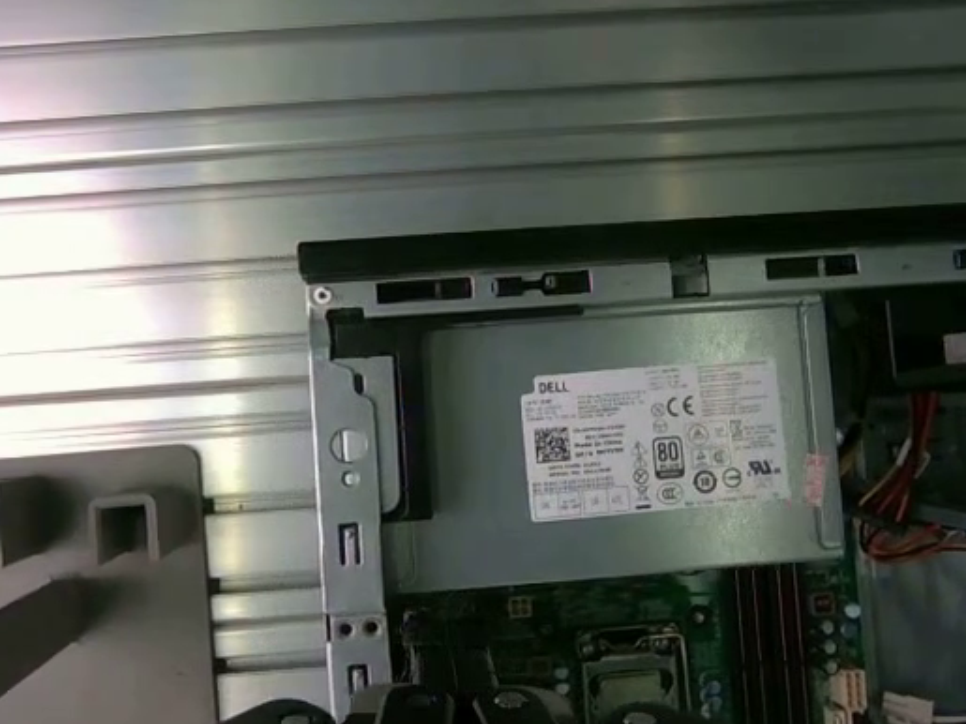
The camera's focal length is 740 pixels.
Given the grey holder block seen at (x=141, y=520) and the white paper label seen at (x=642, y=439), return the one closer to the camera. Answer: white paper label
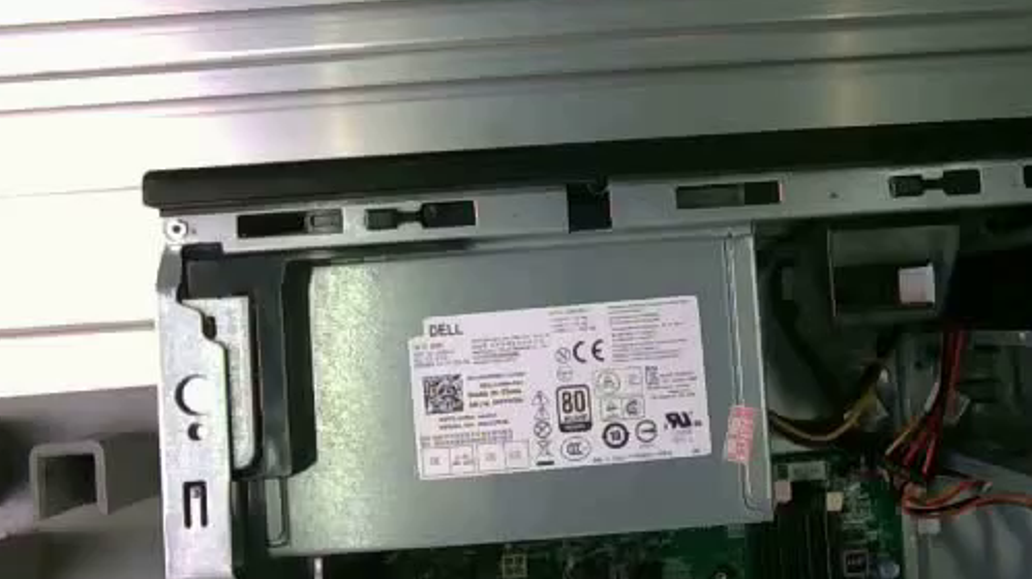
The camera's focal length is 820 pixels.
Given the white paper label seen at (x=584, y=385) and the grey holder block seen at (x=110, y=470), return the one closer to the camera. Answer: white paper label
